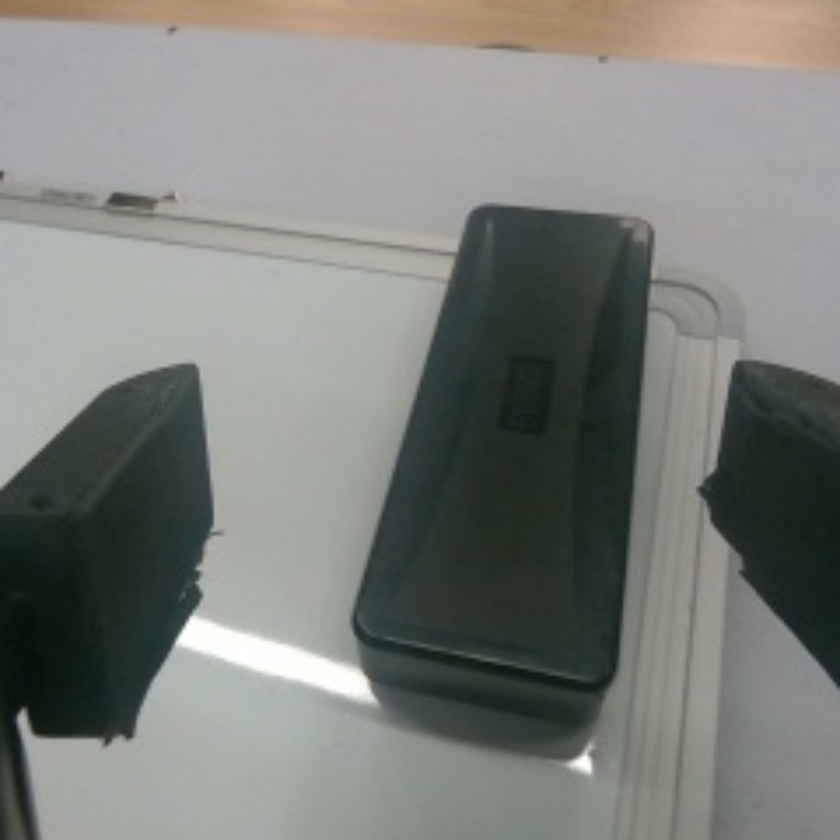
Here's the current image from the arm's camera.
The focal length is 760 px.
check: width of the black board eraser located at (495, 575) < 20 mm?

No.

What's the camera's distance to the black board eraser located at (495, 575)? Report lengths in mm. A rough figure will do.

147

